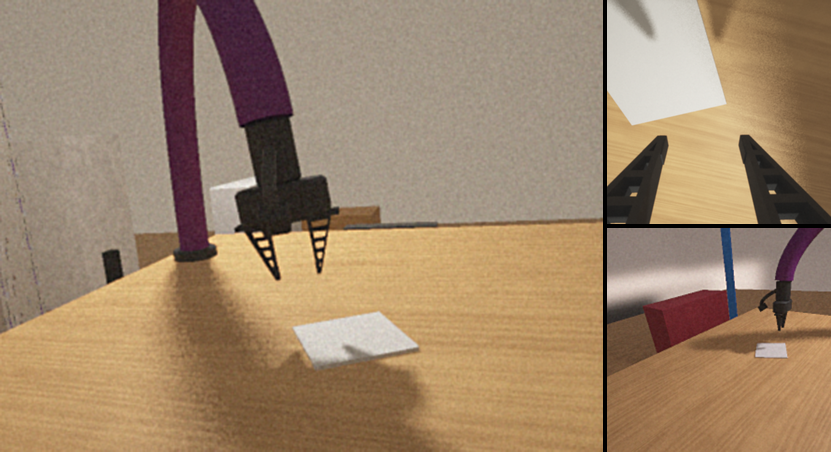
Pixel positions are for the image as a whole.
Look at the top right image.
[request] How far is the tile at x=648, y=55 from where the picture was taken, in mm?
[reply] About 129mm.
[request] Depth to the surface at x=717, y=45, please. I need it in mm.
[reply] The depth is 129mm.
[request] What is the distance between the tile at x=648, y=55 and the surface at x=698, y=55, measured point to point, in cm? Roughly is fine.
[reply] About 4cm, straight-line.
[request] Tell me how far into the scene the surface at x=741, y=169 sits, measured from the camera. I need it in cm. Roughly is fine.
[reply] Roughly 21cm from the viewpoint.
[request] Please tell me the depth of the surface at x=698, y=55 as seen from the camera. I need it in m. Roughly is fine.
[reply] The camera is 0.13m from the surface at x=698, y=55.
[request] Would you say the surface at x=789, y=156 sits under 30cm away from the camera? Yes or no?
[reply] yes
